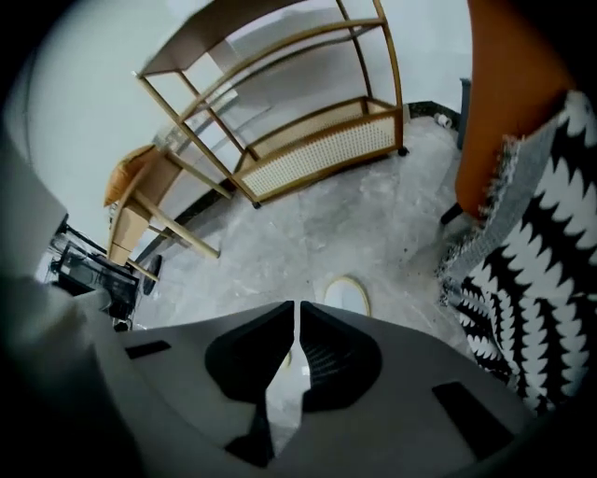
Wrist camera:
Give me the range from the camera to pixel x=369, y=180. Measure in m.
It's roughly 0.450 metres from the lens.
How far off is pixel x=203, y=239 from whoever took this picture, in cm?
Close to 74.4 centimetres.
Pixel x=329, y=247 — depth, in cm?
Looks like 39.7 centimetres.
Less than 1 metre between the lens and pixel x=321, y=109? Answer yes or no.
yes
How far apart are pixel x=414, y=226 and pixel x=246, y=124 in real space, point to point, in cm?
They're about 78.3 centimetres apart.
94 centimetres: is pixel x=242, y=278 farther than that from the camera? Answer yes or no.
no
